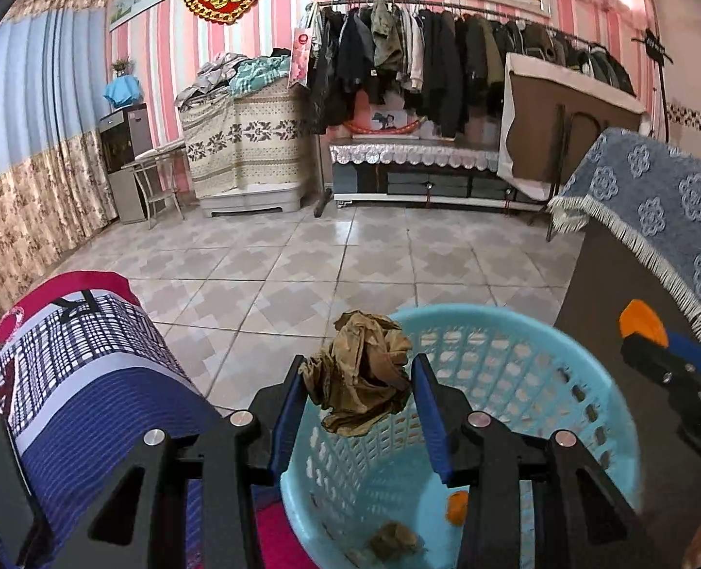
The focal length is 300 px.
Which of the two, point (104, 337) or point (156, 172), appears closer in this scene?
point (104, 337)

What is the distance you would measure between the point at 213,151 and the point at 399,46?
123.3cm

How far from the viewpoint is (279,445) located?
0.067 metres

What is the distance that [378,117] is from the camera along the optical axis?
1.811 meters

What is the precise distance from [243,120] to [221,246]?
2.457 feet

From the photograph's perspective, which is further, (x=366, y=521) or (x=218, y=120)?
(x=218, y=120)

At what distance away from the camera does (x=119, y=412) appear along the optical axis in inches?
6.16

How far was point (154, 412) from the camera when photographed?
16.8cm

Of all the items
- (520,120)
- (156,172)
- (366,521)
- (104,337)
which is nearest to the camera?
(104,337)

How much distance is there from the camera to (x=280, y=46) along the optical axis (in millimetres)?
1563

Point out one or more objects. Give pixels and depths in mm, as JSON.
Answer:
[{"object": "light blue plastic basket", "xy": [528, 349], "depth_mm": 230}, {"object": "crumpled brown paper wad", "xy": [359, 368], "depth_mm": 109}]

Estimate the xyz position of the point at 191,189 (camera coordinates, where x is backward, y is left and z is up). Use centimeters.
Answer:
(-206.0, 126.4, 75.2)

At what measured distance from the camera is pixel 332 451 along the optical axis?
21.3cm

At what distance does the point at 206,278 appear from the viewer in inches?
49.13

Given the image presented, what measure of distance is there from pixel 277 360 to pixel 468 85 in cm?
158.4

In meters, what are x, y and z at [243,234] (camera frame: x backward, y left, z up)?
(-1.614, 0.604, 0.287)

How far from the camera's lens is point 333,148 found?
164.4 cm

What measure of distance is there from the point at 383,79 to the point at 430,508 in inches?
73.02
